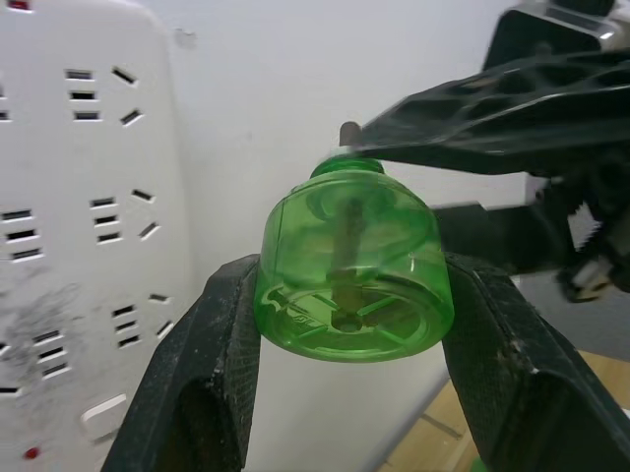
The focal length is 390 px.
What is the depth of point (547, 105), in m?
0.080
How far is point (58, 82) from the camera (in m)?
0.122
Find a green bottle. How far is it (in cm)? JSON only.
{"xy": [352, 289], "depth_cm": 7.1}
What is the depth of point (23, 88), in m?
0.117
